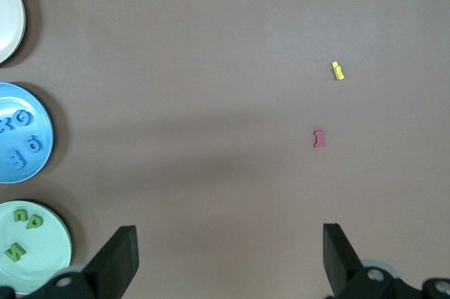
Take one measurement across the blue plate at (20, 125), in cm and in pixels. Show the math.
Physical size ≈ 18.4 cm
Opposite edges: (21, 88), (21, 181)
Size in pixels = 181 - 88 = 93 px
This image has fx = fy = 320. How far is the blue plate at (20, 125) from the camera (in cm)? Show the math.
Depth = focal length × physical size / size in pixels = 320 × 18.4 / 93 = 63.3 cm
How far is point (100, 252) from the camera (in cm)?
12.3
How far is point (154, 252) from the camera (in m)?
0.644
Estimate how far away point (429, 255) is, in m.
0.615
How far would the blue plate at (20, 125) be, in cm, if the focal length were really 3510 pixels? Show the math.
Depth = focal length × physical size / size in pixels = 3510 × 18.4 / 93 = 694.5 cm
